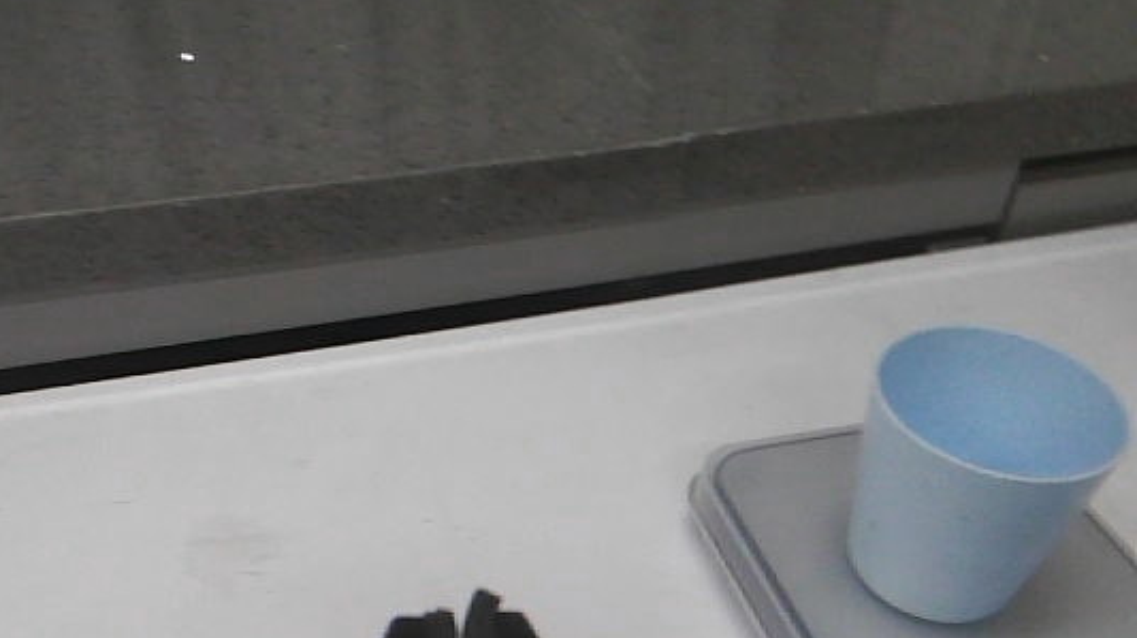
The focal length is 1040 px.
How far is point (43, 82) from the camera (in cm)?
55.5
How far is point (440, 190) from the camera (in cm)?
49.5
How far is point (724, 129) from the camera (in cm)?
51.2
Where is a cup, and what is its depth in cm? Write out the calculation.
Position in the image: (993, 434)
Edge pixels: (951, 622), (1018, 336)
Span in pixels = √((1018 - 951)² + (622 - 336)²) = 294 px
True span ≈ 10.0 cm
Distance = focal length · true span / span in pixels = 1040 · 10.0 / 294 = 35.4 cm
